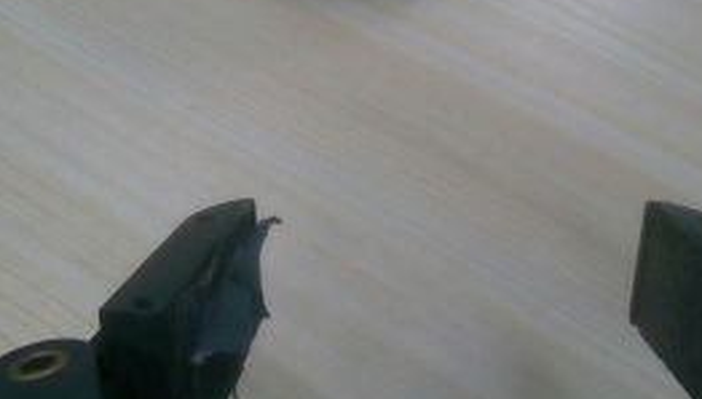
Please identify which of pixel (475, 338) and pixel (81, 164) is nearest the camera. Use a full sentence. In the depth comparison of pixel (475, 338) and pixel (81, 164), the closer one is pixel (475, 338).
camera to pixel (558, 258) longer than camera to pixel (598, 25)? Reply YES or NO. NO
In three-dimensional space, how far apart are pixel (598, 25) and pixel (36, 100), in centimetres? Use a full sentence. The actual distance between pixel (598, 25) and pixel (36, 100) is close to 16.4 cm.
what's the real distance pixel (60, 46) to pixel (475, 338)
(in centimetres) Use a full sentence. The Euclidean distance from pixel (60, 46) to pixel (475, 338) measures 13.8 cm.
